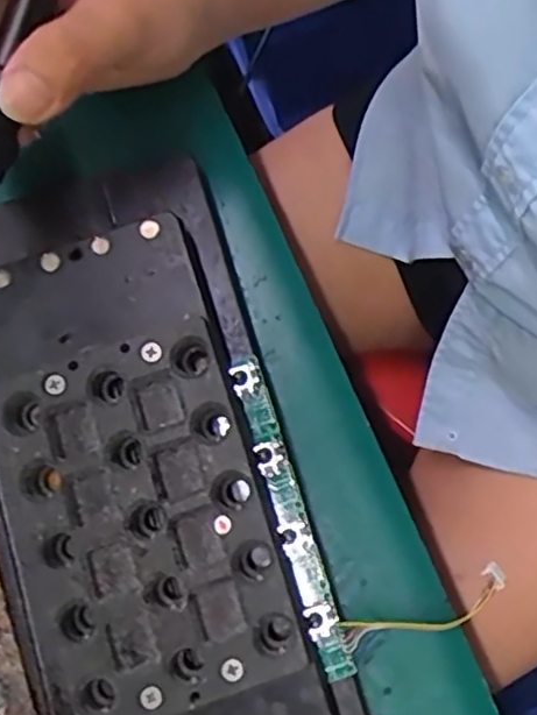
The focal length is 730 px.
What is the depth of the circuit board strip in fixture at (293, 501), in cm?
26.6
